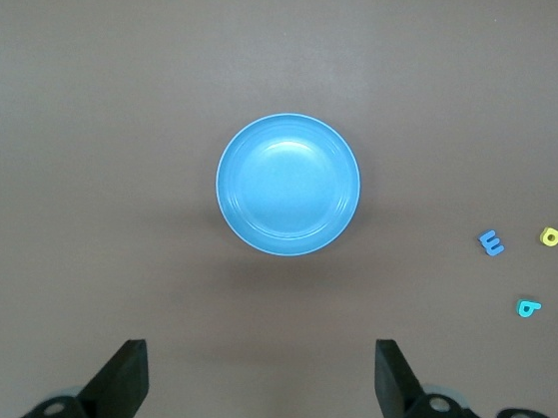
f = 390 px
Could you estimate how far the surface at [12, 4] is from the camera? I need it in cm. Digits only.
51.7

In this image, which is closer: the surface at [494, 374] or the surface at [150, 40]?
surface at [150, 40]

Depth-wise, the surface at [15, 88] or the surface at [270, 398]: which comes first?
surface at [15, 88]

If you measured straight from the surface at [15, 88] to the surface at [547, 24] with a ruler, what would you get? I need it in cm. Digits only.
73.1

